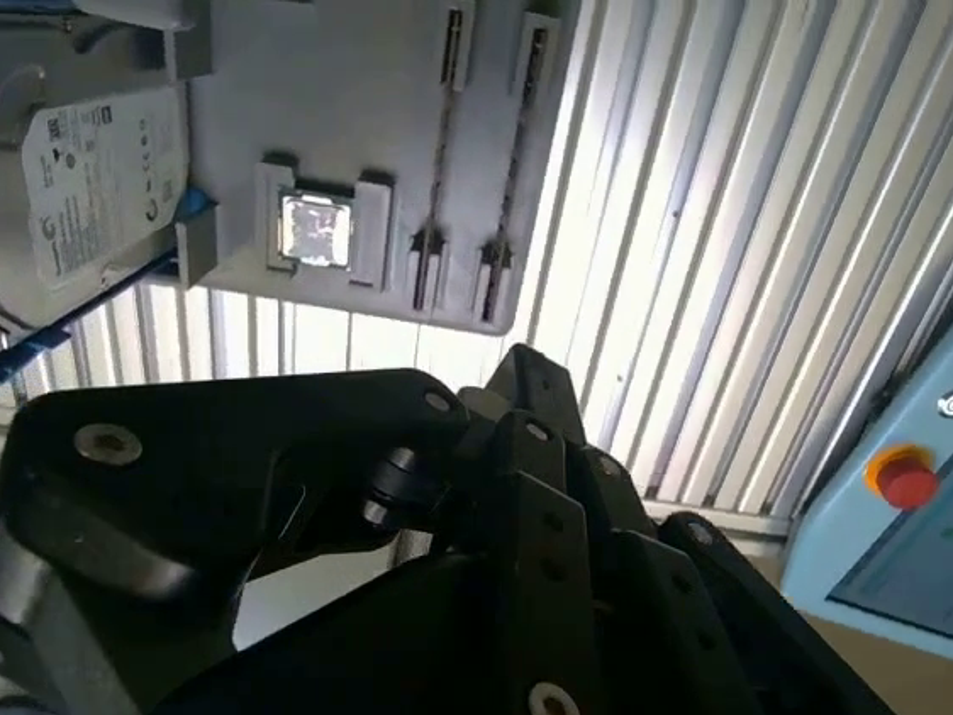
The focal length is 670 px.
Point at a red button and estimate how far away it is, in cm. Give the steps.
Location: (906, 482)
Edge pixels: (887, 463), (927, 502)
Apparent size = √((927 - 887)² + (502 - 463)²) = 56 px
True size ≈ 3.1 cm
Distance = focal length × true size / apparent size = 670 × 3.1 / 56 = 37.1 cm
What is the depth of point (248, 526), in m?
0.073
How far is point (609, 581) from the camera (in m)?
0.097
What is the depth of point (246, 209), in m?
0.336
